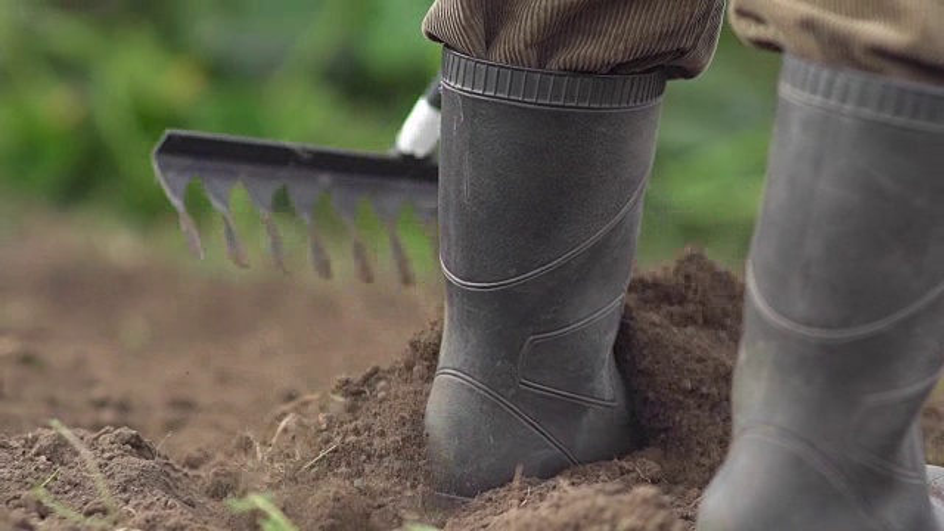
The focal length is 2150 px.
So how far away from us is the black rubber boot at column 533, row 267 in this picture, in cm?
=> roughly 141.5 cm
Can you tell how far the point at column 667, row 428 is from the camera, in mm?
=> roughly 1492 mm
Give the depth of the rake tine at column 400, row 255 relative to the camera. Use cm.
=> roughly 164.9 cm
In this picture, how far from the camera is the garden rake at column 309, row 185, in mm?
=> roughly 1640 mm
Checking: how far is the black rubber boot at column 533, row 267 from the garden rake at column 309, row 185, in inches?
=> roughly 11.2 in
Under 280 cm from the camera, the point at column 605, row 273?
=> yes
